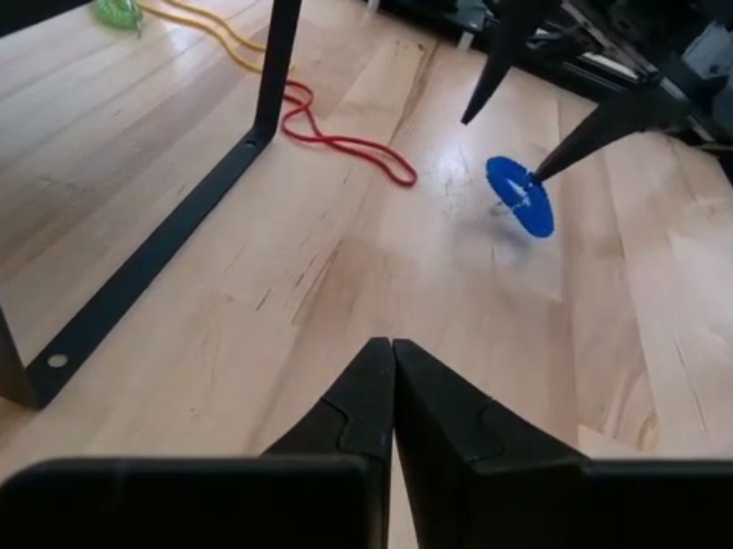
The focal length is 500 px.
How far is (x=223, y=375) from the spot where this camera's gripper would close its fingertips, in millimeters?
108

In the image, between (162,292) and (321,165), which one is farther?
(321,165)

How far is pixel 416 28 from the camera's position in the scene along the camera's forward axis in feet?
1.75

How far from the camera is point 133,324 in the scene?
0.20 metres

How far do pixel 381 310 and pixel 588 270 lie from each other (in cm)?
16.1

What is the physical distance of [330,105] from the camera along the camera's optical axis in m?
0.36

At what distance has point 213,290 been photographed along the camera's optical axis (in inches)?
8.71

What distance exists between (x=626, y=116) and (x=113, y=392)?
28.0 cm

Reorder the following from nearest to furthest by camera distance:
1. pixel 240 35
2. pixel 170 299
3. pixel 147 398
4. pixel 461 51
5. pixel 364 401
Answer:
1. pixel 364 401
2. pixel 147 398
3. pixel 170 299
4. pixel 240 35
5. pixel 461 51

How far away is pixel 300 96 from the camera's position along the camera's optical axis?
1.175 feet

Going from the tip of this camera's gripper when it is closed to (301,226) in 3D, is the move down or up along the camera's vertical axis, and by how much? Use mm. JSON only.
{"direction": "up", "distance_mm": 46}

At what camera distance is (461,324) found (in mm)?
257

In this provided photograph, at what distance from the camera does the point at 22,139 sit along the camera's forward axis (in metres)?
0.25

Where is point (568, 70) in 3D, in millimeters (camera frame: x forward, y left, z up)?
(540, -217, 220)

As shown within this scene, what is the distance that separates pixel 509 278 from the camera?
0.29 m

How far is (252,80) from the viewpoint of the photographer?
35.6 centimetres

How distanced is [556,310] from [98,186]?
0.26 metres

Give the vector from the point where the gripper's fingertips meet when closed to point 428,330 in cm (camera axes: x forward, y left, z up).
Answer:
(13.7, -2.5, -0.8)

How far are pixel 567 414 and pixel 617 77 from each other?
0.48m

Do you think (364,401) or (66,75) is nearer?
(364,401)

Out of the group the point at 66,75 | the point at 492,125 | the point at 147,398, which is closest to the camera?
the point at 147,398

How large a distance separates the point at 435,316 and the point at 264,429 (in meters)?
0.11

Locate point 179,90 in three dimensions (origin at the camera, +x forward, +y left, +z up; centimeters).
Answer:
(31.8, 12.2, 12.0)

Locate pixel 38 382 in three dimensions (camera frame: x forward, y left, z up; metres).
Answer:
(0.169, 0.116, -0.038)

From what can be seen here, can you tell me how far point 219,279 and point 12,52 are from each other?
0.21 meters

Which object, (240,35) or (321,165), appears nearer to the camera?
(321,165)

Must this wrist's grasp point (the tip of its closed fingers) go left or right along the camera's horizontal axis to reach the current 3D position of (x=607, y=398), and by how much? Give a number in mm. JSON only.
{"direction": "right", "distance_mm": 116}
